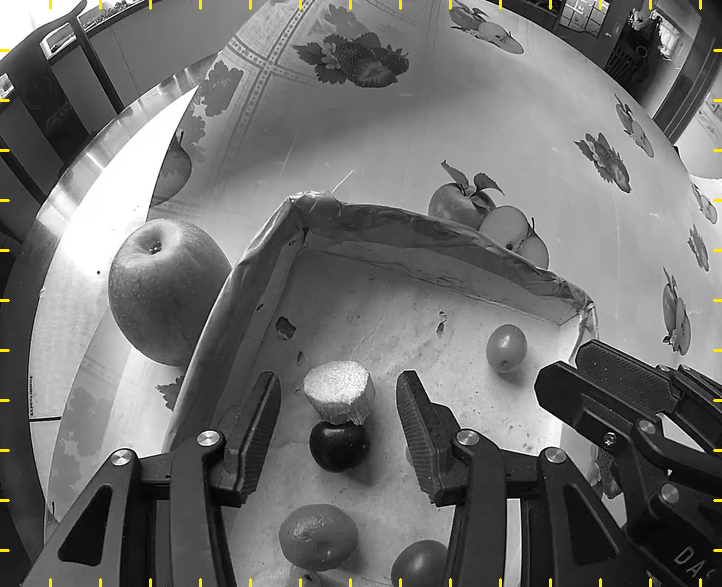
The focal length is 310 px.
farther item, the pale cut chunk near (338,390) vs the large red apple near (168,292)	pale cut chunk
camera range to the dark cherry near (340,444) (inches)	5
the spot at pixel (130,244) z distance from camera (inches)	4
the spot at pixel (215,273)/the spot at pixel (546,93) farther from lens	spot at pixel (546,93)
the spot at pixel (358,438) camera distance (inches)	5
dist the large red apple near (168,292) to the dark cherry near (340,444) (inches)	4
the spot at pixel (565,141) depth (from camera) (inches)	8
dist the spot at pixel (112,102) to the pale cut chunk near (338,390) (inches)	42
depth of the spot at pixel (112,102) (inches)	22
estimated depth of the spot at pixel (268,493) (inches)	5
